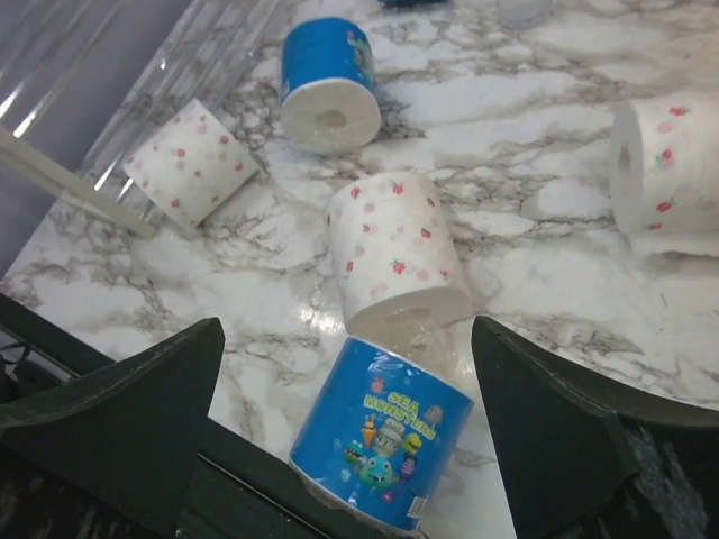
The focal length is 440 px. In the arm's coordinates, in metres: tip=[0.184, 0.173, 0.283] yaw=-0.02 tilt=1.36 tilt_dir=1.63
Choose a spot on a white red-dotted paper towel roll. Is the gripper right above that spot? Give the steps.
White red-dotted paper towel roll: at (193, 163)
Spot straight below the gripper: (436, 412)
Error right in the image ≈ -0.247 m
Error up in the image ≈ 0.280 m
Image right, in the arm's axes = (cos(yaw), sin(yaw)) = (cos(-0.02), sin(-0.02)) = (1.000, -0.020)
Image up, in the arm's axes = (-sin(yaw), cos(yaw)) = (0.020, 1.000)
Move = error right * image right + error up * image up = -0.247 * (1.000, -0.020) + 0.280 * (0.020, 1.000) = (-0.241, 0.285) m
Target = tip + move = (0.184, 0.173) + (-0.241, 0.285) = (-0.057, 0.458) m
Distance to move = sqrt((-0.241)^2 + 0.285^2) = 0.373 m
Lined up (within 0.02 m)? 0.373 >= 0.02, so no
